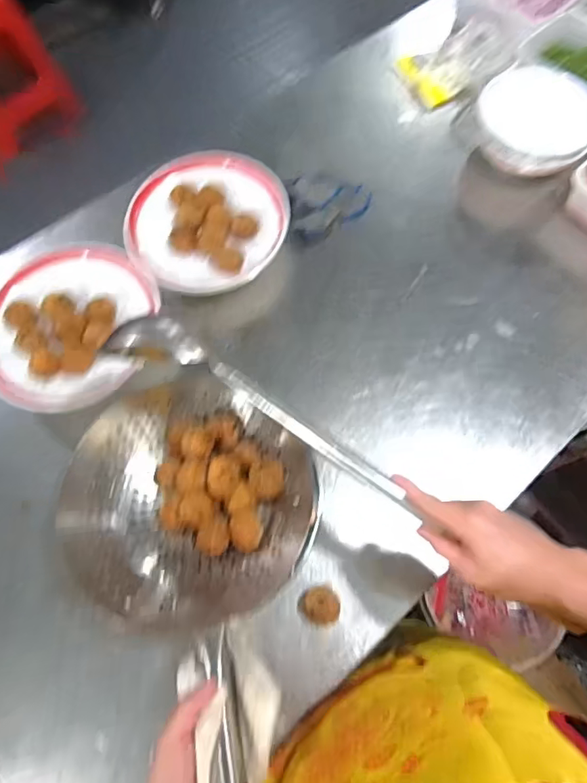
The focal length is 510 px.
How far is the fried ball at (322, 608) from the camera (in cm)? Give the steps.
Endpoints: (298, 605), (341, 605)
Real size ≈ 5.0 cm
Size in the image = 341 - 298 = 43 px
Depth = focal length * real size / size in the image = 510 * 5.0 / 43 = 59.3 cm
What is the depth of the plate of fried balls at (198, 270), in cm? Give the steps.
Endpoints: (123, 223), (290, 223)
Real size ≈ 26.3 cm
Size in the image = 290 - 123 = 167 px
Depth = focal length * real size / size in the image = 510 * 26.3 / 167 = 80.3 cm
